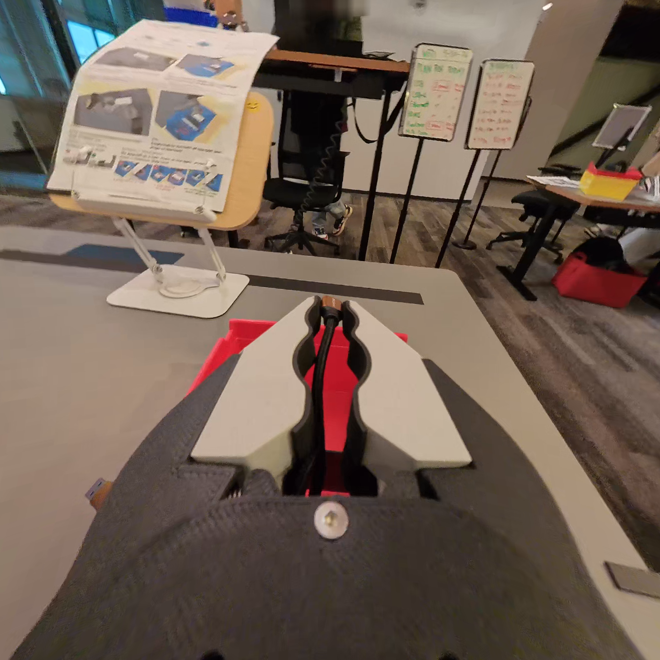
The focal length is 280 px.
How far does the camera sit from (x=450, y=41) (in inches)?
130.47

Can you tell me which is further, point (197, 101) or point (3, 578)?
point (197, 101)

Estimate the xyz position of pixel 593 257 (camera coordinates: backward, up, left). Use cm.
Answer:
(-207.9, 54.1, -197.5)

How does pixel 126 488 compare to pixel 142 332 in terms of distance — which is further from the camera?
pixel 142 332

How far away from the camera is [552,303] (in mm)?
2069

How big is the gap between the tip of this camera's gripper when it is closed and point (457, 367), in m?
0.361

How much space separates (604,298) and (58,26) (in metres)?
3.577

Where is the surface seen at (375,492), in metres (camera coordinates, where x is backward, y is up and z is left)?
(-0.262, -0.154, -0.043)

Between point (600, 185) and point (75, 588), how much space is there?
7.920 ft

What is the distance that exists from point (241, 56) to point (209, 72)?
2.91 inches

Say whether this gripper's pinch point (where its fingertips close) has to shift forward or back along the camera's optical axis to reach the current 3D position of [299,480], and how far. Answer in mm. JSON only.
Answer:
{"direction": "back", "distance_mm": 58}

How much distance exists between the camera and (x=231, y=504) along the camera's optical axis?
0.169ft

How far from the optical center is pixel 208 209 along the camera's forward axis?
1.363ft

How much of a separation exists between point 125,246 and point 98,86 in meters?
0.346

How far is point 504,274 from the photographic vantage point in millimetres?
2403

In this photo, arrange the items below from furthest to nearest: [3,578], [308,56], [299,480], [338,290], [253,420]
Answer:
[308,56] > [338,290] > [3,578] > [299,480] > [253,420]

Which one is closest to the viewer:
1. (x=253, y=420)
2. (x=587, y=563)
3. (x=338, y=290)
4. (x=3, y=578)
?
(x=253, y=420)

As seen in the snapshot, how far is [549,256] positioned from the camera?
9.386ft

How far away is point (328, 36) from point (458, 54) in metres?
0.650

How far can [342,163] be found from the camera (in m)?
1.961

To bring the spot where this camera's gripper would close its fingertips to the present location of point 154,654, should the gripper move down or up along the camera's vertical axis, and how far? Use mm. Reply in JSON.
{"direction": "down", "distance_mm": 57}

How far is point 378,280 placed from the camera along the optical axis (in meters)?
0.660

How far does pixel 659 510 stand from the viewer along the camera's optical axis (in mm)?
956

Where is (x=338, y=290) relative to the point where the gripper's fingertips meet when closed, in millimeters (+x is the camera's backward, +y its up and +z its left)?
(-455, 72, -18)

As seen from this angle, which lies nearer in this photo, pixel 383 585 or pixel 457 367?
pixel 383 585

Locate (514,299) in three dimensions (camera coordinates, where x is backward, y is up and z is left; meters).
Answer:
(-2.069, 0.225, -1.375)

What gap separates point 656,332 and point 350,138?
3.881 m
